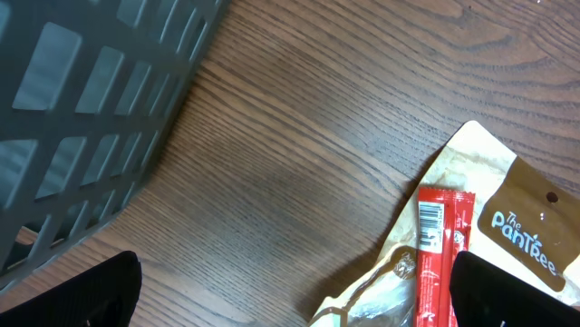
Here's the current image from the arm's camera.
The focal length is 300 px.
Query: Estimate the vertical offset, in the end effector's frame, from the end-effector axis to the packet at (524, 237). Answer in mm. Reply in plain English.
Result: Go 58 mm down.
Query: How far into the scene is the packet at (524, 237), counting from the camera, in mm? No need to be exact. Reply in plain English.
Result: 196 mm from the camera.
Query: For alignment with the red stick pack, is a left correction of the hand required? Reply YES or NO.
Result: NO
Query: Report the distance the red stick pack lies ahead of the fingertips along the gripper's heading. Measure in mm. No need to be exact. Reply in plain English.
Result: It's 91 mm.
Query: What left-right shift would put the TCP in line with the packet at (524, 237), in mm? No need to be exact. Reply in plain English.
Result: It's 157 mm right.
